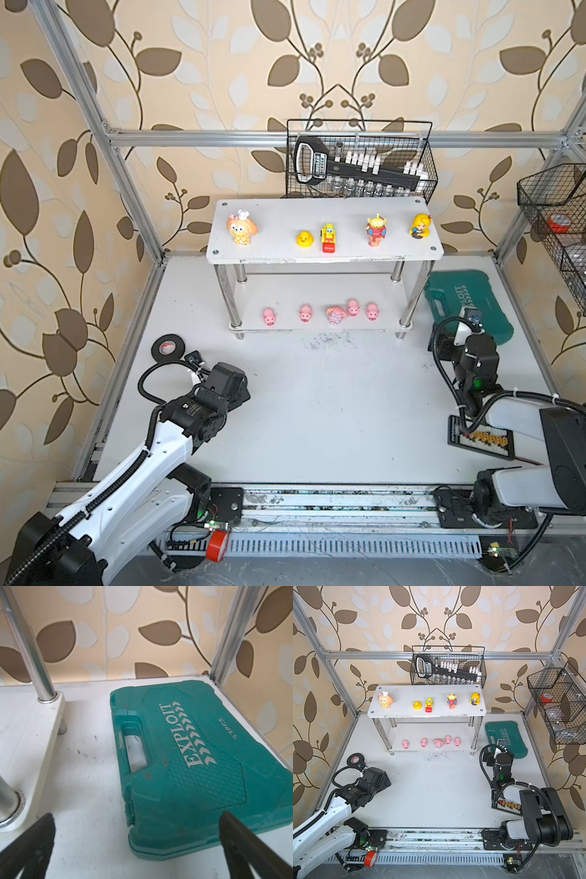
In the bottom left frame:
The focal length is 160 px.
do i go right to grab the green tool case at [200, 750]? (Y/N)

Y

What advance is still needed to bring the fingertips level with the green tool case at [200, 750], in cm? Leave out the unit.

10.6

